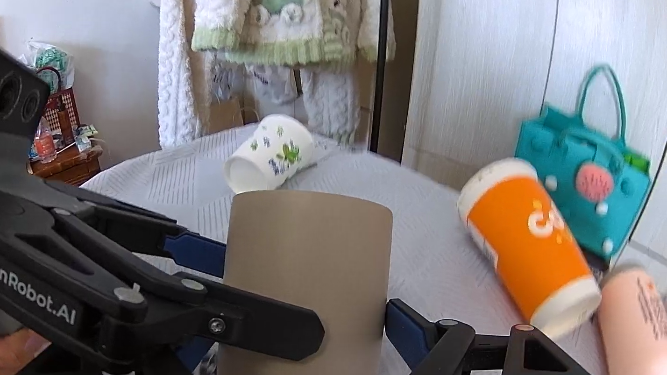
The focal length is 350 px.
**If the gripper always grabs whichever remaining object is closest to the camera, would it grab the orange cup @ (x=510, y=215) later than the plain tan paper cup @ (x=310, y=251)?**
Yes.

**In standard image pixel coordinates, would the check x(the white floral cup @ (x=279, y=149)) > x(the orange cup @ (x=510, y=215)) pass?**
No.

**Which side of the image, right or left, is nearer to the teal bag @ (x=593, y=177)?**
Right.

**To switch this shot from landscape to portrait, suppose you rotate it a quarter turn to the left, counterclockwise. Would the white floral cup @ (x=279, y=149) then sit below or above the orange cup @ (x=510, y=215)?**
Below.

